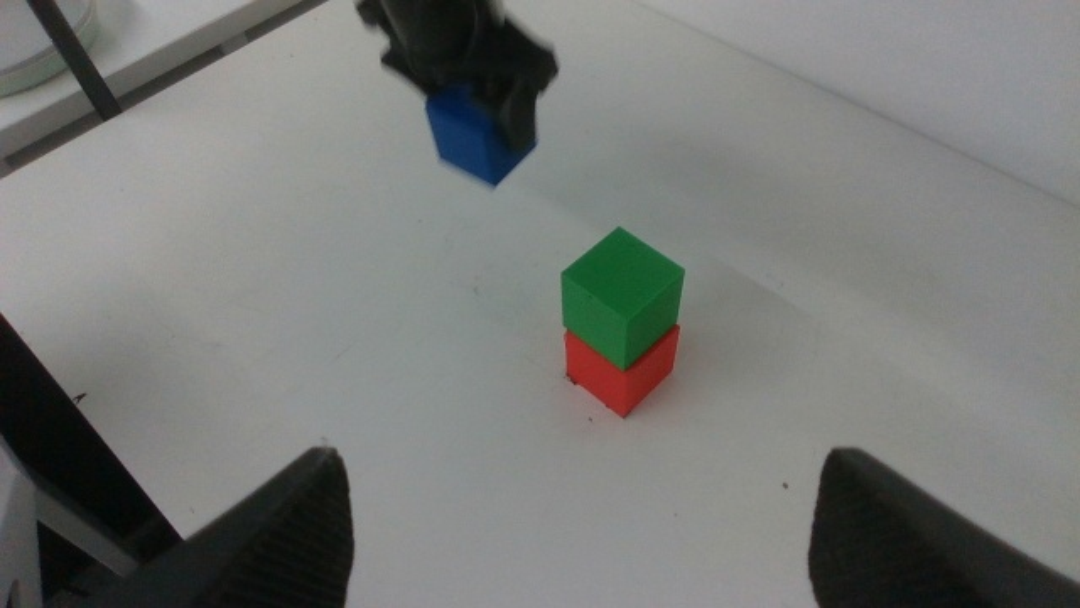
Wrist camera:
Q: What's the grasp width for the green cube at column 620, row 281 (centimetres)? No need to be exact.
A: 7 cm
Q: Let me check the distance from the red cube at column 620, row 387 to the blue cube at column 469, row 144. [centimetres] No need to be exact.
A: 18 cm
